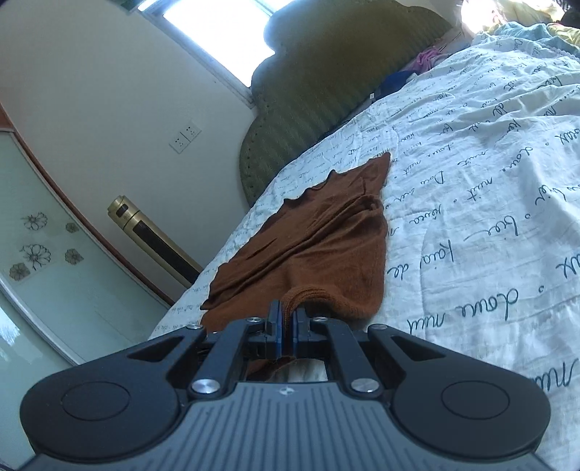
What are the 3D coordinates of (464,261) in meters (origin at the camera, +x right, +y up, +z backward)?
(0.141, -0.014, -0.181)

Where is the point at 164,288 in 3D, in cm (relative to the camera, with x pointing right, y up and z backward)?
(-70.7, -26.5, -145.0)

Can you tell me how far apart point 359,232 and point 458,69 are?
53.0cm

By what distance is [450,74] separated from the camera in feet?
1.570

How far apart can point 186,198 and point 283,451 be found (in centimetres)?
145.9

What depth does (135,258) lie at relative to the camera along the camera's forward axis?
138.1 centimetres

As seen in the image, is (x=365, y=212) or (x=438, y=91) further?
(x=438, y=91)

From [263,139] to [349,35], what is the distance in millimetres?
885

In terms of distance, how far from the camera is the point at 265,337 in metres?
0.096

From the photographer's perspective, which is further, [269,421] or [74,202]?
[74,202]

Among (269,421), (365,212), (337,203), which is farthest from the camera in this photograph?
(337,203)

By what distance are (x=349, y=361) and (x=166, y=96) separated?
5.166ft

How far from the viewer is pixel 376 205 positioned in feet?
1.109

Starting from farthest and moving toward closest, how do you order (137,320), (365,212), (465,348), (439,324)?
(137,320)
(365,212)
(439,324)
(465,348)

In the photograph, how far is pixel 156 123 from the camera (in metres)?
1.247

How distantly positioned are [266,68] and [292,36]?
10.64 inches

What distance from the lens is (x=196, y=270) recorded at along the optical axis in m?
1.245

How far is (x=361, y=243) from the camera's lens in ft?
0.980

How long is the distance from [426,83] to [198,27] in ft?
4.565

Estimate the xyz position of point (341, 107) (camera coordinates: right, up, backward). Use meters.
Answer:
(0.308, 0.753, -1.361)

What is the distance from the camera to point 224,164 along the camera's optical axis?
4.489 feet

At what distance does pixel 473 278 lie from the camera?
164 mm

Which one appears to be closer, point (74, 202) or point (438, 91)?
point (438, 91)
